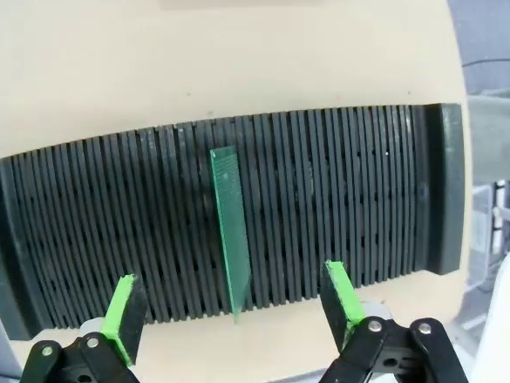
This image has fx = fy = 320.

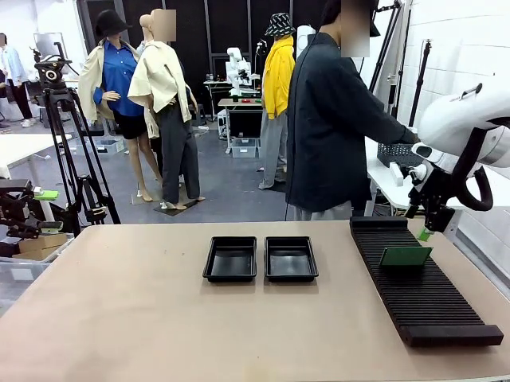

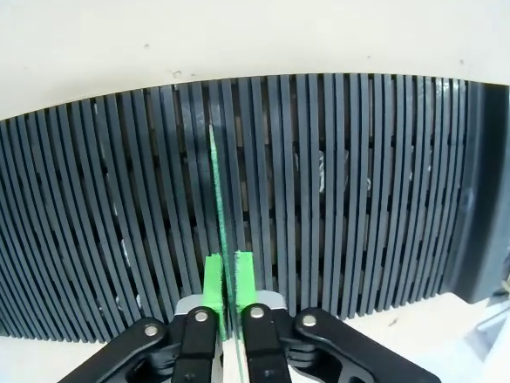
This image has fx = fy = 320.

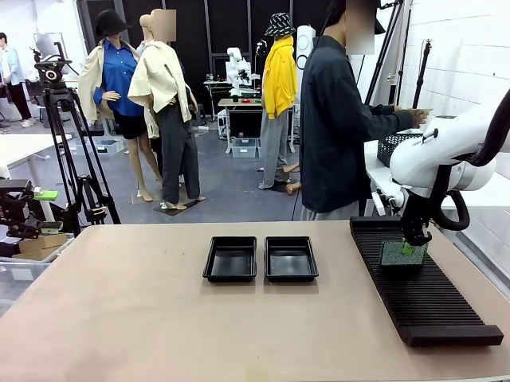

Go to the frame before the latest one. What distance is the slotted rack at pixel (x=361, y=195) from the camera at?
It's about 18.9 cm away.
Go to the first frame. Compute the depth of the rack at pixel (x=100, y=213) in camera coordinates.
24.5 cm from the camera.
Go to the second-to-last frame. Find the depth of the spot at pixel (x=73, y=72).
The spot at pixel (x=73, y=72) sits about 16.3 cm away.
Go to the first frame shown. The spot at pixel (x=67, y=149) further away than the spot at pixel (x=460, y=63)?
No
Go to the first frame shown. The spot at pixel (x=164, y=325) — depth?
28.8 cm, roughly.
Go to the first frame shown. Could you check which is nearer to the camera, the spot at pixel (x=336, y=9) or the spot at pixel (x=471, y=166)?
That would be the spot at pixel (x=336, y=9).
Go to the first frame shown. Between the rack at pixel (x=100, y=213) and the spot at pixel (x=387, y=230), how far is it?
26.5 cm or so.
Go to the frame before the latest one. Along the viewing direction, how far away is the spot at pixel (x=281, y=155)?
It's roughly 17.6 cm from the lens.
